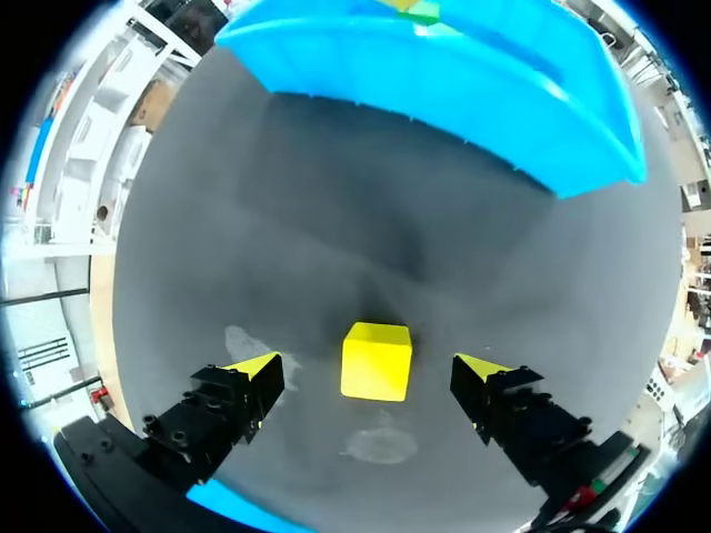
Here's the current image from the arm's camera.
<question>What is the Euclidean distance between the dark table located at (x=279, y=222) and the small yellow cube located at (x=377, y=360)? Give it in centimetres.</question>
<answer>9.6</answer>
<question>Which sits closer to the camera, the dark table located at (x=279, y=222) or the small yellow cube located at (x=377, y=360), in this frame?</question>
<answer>small yellow cube</answer>
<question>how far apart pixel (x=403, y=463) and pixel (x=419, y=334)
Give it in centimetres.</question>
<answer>11.0</answer>
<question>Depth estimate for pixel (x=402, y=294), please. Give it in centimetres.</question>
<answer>12.6</answer>
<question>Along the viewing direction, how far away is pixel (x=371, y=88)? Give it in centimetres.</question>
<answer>9.6</answer>
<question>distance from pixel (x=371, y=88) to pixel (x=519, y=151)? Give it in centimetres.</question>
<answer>8.5</answer>
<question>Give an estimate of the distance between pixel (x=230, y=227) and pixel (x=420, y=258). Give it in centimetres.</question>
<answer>12.3</answer>
